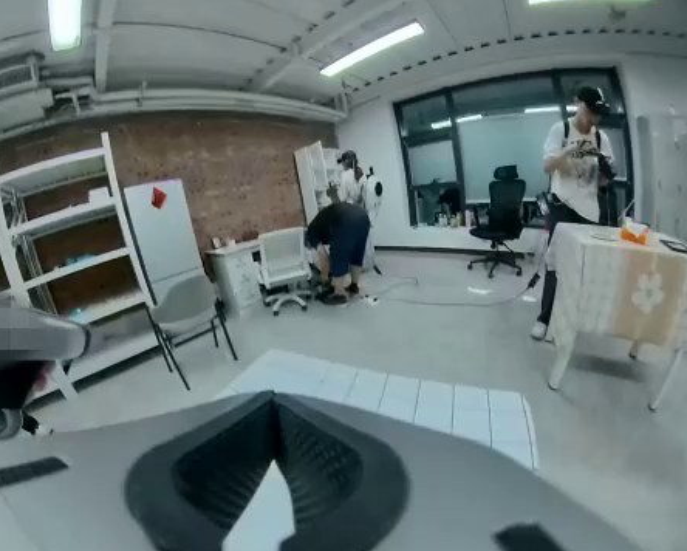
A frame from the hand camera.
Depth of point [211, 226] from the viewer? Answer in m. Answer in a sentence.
In camera coordinates, point [211, 226] has a depth of 2.487 metres.
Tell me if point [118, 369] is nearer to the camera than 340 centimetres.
Yes.
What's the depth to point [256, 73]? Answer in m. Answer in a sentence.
Point [256, 73] has a depth from the camera of 2.293 metres.
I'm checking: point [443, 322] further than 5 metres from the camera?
No.
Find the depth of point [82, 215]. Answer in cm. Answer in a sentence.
Looking through the camera, point [82, 215] is about 115.9 centimetres away.
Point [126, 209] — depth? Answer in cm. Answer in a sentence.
Point [126, 209] lies at roughly 136.0 centimetres from the camera.
